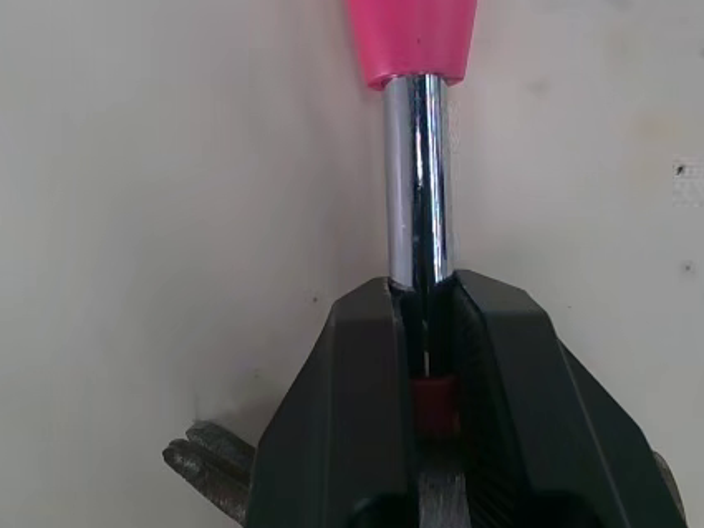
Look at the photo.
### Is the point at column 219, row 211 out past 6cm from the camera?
Yes

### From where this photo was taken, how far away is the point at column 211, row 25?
Around 10cm

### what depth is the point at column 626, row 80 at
Around 10cm

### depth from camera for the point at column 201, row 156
Around 10cm

